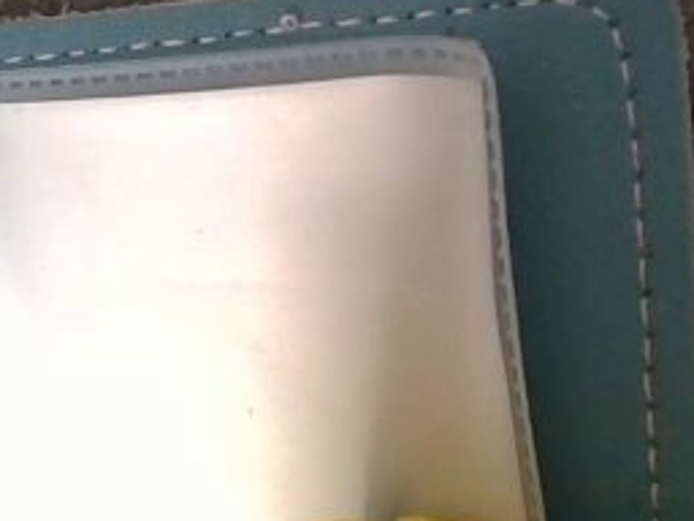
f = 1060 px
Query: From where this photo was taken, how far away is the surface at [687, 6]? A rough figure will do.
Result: 7 cm.
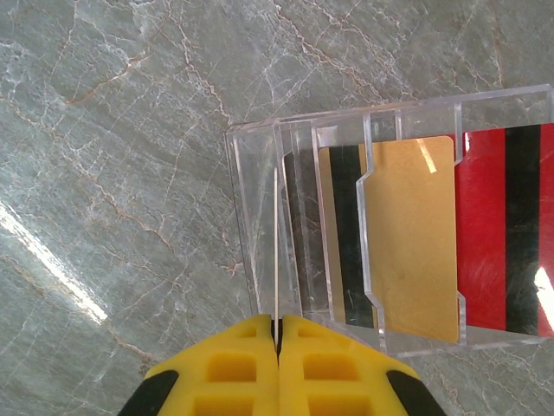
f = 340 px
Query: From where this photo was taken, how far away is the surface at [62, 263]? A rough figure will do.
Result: 16 cm.
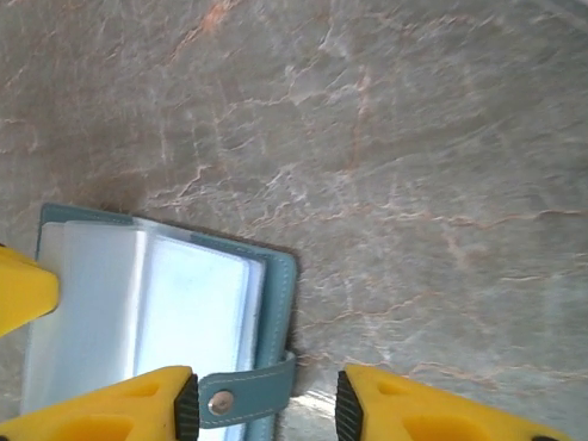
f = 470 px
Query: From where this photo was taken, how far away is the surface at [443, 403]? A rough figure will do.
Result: 7 cm.
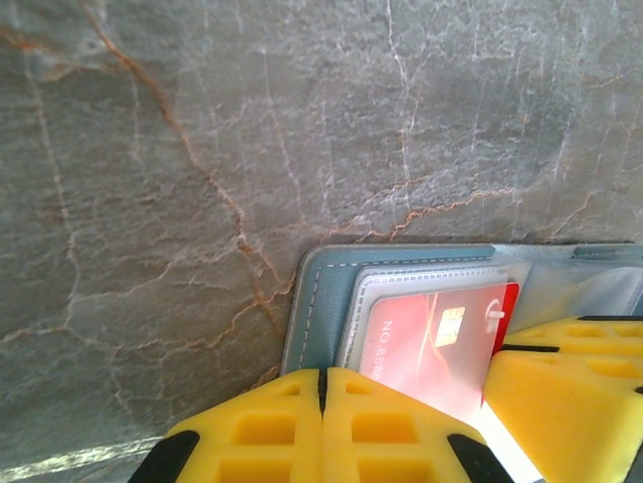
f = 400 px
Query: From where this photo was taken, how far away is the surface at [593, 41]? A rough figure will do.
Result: 10 cm.
